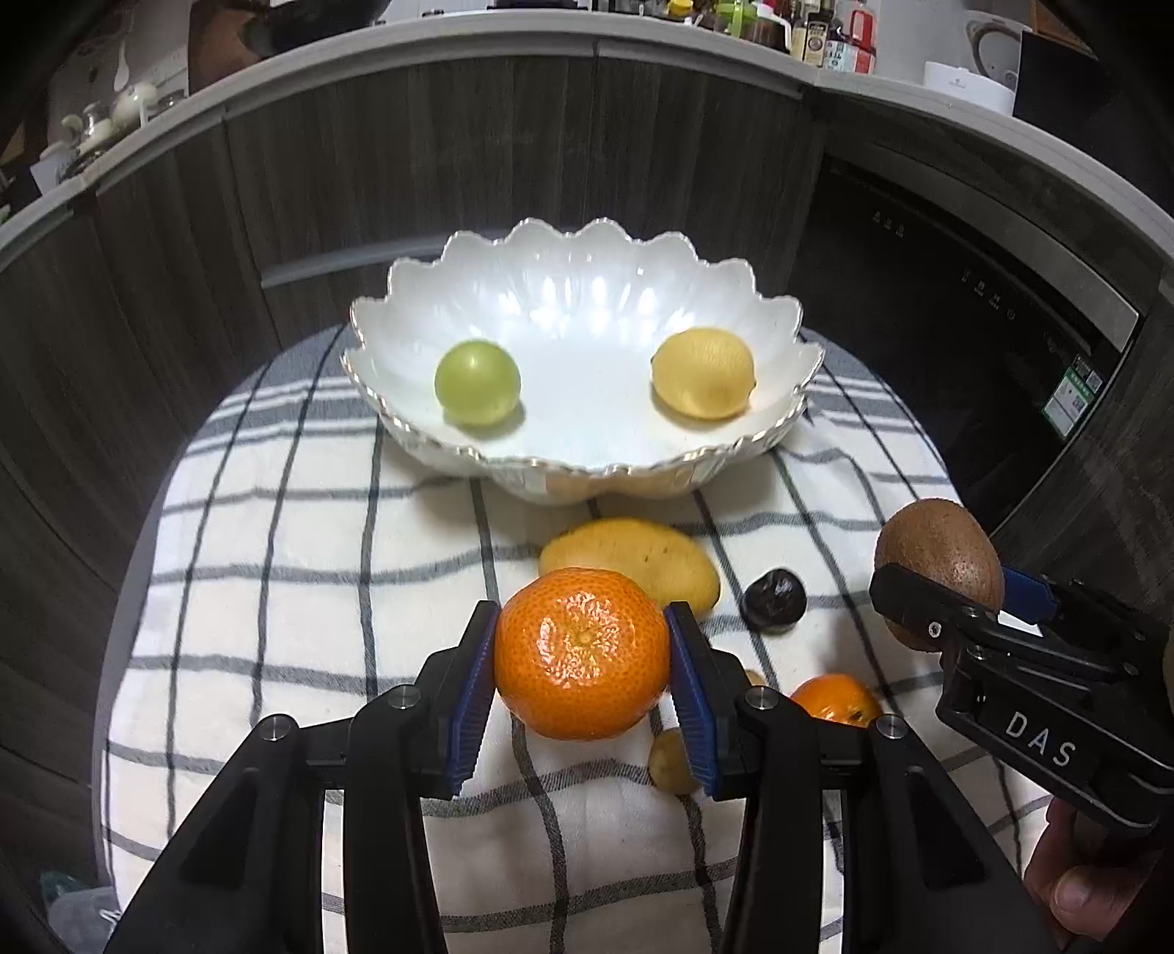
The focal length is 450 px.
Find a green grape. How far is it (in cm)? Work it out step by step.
Position in the image: (478, 382)
Edge pixels: (434, 390), (520, 382)
Span in the image = √((520 − 434)² + (390 − 382)²) = 86 px
Real span ≈ 4.7 cm
Distance from the camera = focal length × real span ÷ span in the image = 450 × 4.7 ÷ 86 = 24.6 cm
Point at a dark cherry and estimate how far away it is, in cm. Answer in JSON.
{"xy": [771, 599], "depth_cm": 18.5}
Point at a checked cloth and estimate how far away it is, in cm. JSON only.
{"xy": [293, 587], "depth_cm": 19.0}
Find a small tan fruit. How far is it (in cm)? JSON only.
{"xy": [672, 764], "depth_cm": 13.8}
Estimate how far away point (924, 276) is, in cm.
41.5
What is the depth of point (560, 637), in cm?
9.7
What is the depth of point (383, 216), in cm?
57.2
